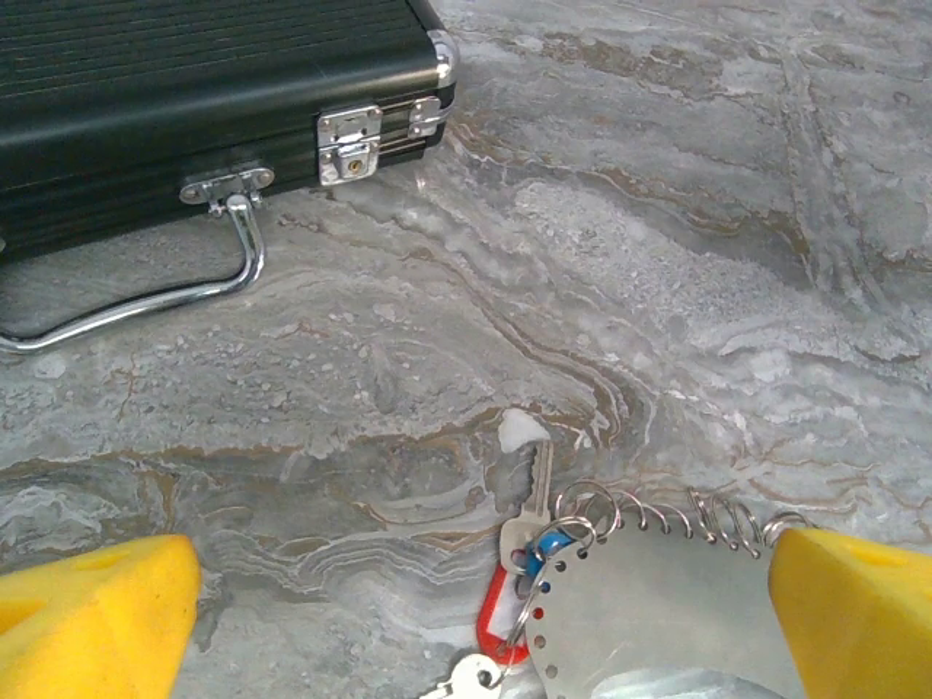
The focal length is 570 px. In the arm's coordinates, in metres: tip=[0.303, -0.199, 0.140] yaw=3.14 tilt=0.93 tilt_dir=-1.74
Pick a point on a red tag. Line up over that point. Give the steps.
Red tag: pixel (495, 612)
Going straight down, the gripper lands at: (404, 601)
Error right in the image ≈ 0.033 m
Error up in the image ≈ -0.004 m
Image right, in the arm's axes = (cos(yaw), sin(yaw)) = (cos(3.14), sin(3.14)) = (-1.000, 0.002)
Image up, in the arm's axes = (-sin(yaw), cos(yaw)) = (-0.002, -1.000)
Move = error right * image right + error up * image up = 0.033 * (-1.000, 0.002) + (-0.004) * (-0.002, -1.000) = (-0.033, 0.004) m
Target = tip + move = (0.303, -0.199) + (-0.033, 0.004) = (0.270, -0.195) m
Length of the move = sqrt((-0.033)^2 + 0.004^2) = 0.033 m
Lined up before the move (within 0.02 m)? 0.033 >= 0.02, so no
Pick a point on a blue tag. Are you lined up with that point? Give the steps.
Blue tag: pixel (552, 548)
Going straight down, the gripper lands at: (404, 601)
Error right in the image ≈ 0.054 m
Error up in the image ≈ 0.018 m
Image right, in the arm's axes = (cos(yaw), sin(yaw)) = (cos(3.14), sin(3.14)) = (-1.000, 0.002)
Image up, in the arm's axes = (-sin(yaw), cos(yaw)) = (-0.002, -1.000)
Move = error right * image right + error up * image up = 0.054 * (-1.000, 0.002) + 0.018 * (-0.002, -1.000) = (-0.054, -0.018) m
Target = tip + move = (0.303, -0.199) + (-0.054, -0.018) = (0.249, -0.217) m
Length of the move = sqrt((-0.054)^2 + (-0.018)^2) = 0.057 m
Lined up (within 0.02 m)? 0.057 >= 0.02, so no
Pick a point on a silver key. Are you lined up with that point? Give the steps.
Silver key: pixel (539, 491)
Going straight down, the gripper lands at: (404, 601)
Error right in the image ≈ 0.051 m
Error up in the image ≈ 0.041 m
Image right, in the arm's axes = (cos(yaw), sin(yaw)) = (cos(3.14), sin(3.14)) = (-1.000, 0.002)
Image up, in the arm's axes = (-sin(yaw), cos(yaw)) = (-0.002, -1.000)
Move = error right * image right + error up * image up = 0.051 * (-1.000, 0.002) + 0.041 * (-0.002, -1.000) = (-0.051, -0.041) m
Target = tip + move = (0.303, -0.199) + (-0.051, -0.041) = (0.252, -0.240) m
Length of the move = sqrt((-0.051)^2 + (-0.041)^2) = 0.065 m
Lined up (within 0.02 m)? 0.065 >= 0.02, so no
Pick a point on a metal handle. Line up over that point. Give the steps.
Metal handle: pixel (133, 305)
Going straight down, the gripper lands at: (404, 601)
Error right in the image ≈ -0.109 m
Error up in the image ≈ 0.099 m
Image right, in the arm's axes = (cos(yaw), sin(yaw)) = (cos(3.14), sin(3.14)) = (-1.000, 0.002)
Image up, in the arm's axes = (-sin(yaw), cos(yaw)) = (-0.002, -1.000)
Move = error right * image right + error up * image up = -0.109 * (-1.000, 0.002) + 0.099 * (-0.002, -1.000) = (0.109, -0.099) m
Target = tip + move = (0.303, -0.199) + (0.109, -0.099) = (0.412, -0.298) m
Length of the move = sqrt(0.109^2 + (-0.099)^2) = 0.147 m
Lined up before the move (within 0.02 m)? 0.147 >= 0.02, so no
